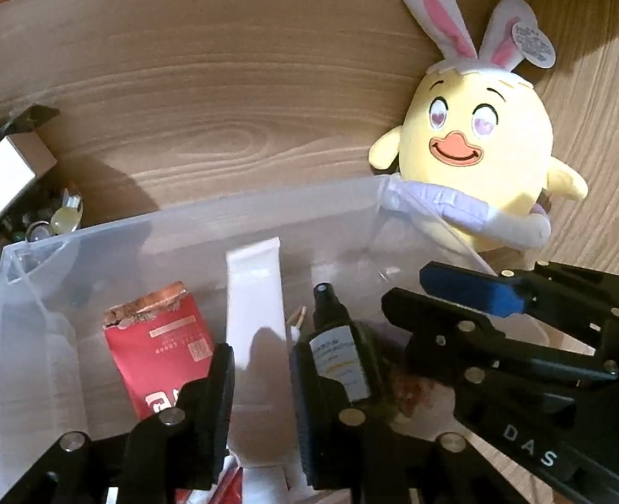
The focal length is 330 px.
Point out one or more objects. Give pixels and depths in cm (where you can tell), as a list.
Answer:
- wooden desk (243,98): 24.8 cm
- clear bin (12,330)

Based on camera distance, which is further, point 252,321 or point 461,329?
point 252,321

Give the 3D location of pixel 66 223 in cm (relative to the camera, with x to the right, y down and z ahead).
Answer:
(-15.4, -2.1, 17.1)

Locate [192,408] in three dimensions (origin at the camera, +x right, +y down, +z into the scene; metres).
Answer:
(-0.029, 0.040, 0.075)

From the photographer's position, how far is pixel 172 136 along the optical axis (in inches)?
9.41

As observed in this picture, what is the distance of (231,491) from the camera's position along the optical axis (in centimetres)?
12.3

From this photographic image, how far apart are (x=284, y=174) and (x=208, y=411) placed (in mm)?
269

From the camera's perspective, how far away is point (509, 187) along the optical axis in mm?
229

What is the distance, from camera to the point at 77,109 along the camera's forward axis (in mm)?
183

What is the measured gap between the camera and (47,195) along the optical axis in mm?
177

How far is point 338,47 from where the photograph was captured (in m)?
0.252

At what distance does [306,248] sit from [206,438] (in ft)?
0.598

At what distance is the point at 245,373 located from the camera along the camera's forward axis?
146mm

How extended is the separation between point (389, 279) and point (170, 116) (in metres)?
0.215

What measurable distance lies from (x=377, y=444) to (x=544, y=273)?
136 millimetres

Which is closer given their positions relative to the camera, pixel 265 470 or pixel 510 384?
pixel 510 384

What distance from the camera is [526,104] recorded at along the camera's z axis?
218mm

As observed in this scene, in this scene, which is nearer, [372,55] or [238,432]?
[238,432]
